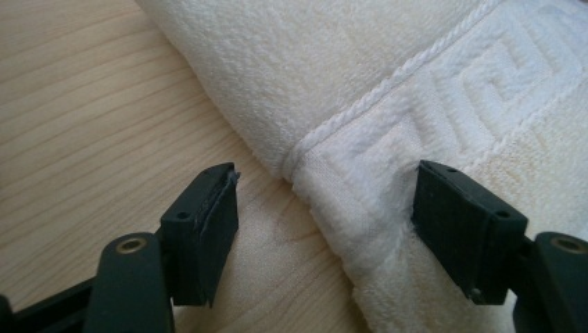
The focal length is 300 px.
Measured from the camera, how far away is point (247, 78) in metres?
0.092

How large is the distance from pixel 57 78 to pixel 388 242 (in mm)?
145

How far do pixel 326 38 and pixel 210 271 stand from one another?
0.079 metres

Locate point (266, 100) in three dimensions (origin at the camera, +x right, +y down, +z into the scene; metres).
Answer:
(-0.008, -0.020, 0.091)

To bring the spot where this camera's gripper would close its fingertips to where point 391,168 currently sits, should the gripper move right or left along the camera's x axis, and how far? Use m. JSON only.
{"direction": "right", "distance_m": 0.022}

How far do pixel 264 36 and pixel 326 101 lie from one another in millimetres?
28

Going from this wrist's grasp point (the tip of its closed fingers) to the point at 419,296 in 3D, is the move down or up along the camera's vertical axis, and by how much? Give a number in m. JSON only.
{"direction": "down", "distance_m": 0.030}

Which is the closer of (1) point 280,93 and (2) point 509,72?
(1) point 280,93

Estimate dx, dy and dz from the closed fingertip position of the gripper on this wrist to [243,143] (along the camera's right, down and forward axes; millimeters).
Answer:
(-31, -17, 11)

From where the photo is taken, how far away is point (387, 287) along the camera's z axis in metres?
0.085

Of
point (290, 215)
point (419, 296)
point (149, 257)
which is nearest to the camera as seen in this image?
point (149, 257)

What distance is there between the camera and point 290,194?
4.63 inches

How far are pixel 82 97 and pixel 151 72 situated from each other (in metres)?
0.029

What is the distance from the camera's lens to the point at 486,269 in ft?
0.229

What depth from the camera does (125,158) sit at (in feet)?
0.374

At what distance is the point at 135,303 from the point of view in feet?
0.163

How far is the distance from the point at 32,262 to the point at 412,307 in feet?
0.384

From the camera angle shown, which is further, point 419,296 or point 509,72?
point 509,72

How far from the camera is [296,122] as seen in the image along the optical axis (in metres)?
0.091

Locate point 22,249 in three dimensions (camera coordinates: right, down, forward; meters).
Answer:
(-0.087, 0.026, 0.096)

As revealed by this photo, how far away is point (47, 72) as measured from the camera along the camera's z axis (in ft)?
0.413

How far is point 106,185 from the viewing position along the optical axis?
0.109 metres

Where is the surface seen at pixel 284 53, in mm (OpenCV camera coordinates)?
(-3, -36, 94)

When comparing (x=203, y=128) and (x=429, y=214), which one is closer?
(x=429, y=214)

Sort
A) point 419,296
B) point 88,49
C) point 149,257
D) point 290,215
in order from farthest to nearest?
point 88,49 → point 290,215 → point 419,296 → point 149,257

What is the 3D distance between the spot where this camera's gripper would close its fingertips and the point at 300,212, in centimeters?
1.3

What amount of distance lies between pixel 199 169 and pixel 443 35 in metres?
0.110
